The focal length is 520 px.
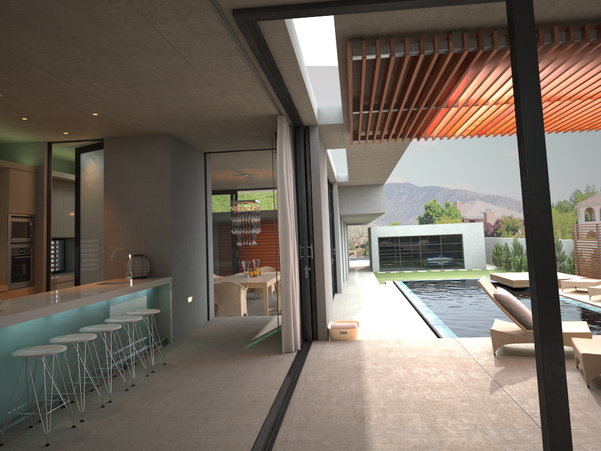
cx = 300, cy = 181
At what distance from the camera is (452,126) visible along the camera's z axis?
685 centimetres

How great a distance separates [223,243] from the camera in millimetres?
16439

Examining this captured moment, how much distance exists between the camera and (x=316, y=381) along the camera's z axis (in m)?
5.06

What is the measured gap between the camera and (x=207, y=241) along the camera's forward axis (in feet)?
30.0

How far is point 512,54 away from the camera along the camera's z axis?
3.23 metres

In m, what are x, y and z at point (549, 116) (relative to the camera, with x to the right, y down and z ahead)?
(3.11, -0.81, 6.47)

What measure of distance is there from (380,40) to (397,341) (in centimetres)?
417

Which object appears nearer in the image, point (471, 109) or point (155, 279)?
point (471, 109)

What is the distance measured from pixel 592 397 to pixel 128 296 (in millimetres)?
4939

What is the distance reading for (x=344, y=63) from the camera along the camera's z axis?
4.74 metres

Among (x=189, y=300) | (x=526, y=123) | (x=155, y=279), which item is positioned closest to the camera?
(x=526, y=123)

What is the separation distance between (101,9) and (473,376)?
14.9 ft

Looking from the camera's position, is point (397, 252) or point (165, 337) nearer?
point (165, 337)

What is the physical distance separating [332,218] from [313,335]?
8397 mm

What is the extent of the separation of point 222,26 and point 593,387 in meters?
4.36

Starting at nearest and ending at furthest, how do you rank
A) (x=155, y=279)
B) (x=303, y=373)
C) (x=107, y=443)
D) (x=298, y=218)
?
(x=107, y=443)
(x=303, y=373)
(x=155, y=279)
(x=298, y=218)

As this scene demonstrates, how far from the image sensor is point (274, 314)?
1138cm

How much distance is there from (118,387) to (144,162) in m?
3.39

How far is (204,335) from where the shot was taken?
7666mm

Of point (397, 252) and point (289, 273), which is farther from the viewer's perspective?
point (397, 252)

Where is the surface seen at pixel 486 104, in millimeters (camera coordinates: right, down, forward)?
(2113, -874, 5880)

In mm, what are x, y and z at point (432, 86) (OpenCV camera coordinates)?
(1243, -904, 4893)

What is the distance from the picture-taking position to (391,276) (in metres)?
27.8
